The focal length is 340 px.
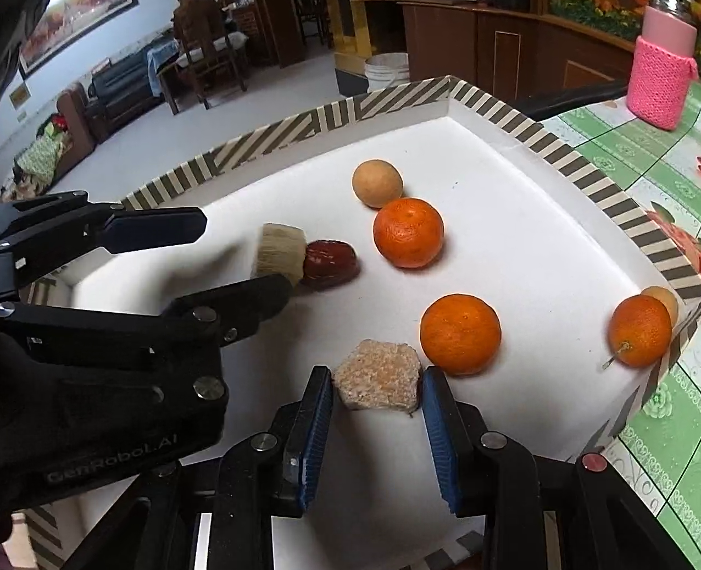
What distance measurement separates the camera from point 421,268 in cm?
15.9

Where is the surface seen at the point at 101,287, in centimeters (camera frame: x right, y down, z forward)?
(-16.8, 0.1, 18.4)

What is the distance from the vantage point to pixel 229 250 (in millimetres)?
181

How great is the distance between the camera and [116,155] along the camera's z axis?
8.306ft

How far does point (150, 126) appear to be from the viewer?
9.057 ft

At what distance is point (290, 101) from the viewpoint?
87.90 inches

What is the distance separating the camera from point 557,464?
64 millimetres

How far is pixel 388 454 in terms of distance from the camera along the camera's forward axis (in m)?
0.113

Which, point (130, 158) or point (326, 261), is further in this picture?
point (130, 158)

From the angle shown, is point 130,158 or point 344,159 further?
point 130,158

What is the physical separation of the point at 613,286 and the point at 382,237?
124 millimetres

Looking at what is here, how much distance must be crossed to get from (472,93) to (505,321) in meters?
0.162

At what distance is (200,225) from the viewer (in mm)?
158

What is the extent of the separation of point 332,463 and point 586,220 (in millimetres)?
179

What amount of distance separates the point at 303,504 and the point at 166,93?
12.188 feet

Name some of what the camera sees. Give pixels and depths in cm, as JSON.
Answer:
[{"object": "date", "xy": [329, 264], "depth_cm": 14.9}, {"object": "mandarin", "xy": [460, 334], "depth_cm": 11.4}, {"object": "tray", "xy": [561, 253], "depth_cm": 15.3}]

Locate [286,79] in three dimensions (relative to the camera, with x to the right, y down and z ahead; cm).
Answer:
(-60.5, -186.1, 263.1)

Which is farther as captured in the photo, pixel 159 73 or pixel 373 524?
pixel 159 73
